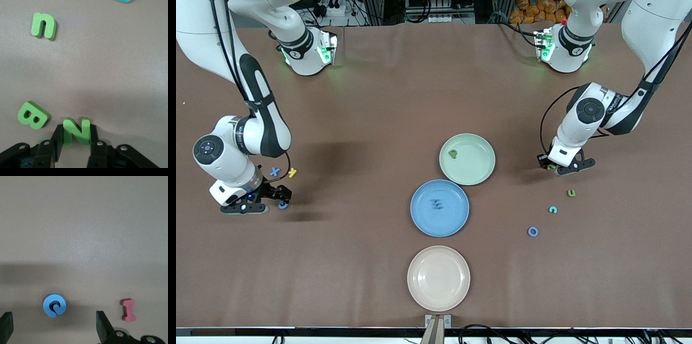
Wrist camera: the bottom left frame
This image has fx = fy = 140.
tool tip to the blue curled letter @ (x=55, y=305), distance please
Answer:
3.3 centimetres.
